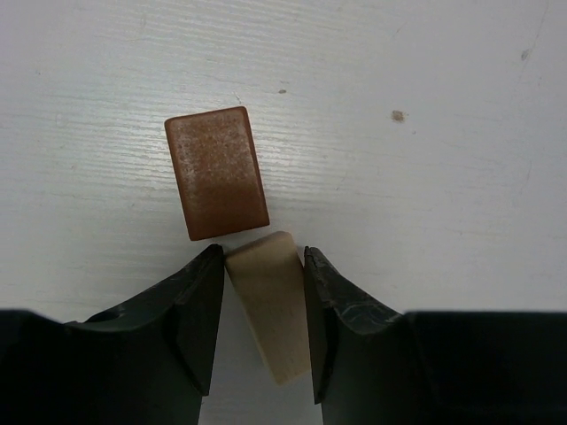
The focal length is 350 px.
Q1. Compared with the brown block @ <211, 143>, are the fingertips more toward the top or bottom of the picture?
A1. Bottom.

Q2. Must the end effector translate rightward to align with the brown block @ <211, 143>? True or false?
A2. False.

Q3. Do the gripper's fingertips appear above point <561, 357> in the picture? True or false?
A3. True.

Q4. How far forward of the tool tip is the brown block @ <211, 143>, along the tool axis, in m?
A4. Approx. 0.014 metres.

